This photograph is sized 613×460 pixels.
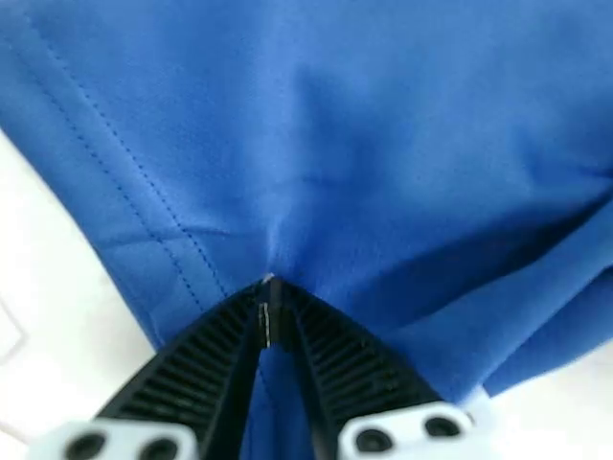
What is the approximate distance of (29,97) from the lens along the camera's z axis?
0.109 metres

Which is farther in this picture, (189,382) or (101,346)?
(101,346)

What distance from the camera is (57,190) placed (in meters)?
0.111

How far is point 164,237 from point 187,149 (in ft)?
0.081

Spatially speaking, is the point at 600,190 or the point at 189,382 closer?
the point at 189,382

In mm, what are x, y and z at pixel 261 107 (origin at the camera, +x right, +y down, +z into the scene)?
(-9, -30, 114)

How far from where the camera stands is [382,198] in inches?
4.80

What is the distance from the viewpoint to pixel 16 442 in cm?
14.0

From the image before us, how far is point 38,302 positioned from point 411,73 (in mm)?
119

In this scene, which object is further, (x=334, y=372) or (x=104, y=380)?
(x=104, y=380)

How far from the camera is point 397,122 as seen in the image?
0.384 feet

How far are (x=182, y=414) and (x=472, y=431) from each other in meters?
0.051

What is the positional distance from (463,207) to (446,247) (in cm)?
1.3

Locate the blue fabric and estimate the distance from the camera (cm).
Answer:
(315, 143), 11.8 cm

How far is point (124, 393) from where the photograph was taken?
8.4 centimetres

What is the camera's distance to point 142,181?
115mm

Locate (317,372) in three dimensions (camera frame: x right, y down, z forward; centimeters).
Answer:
(0.4, 3.0, 8.8)

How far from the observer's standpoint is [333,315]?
4.12 inches
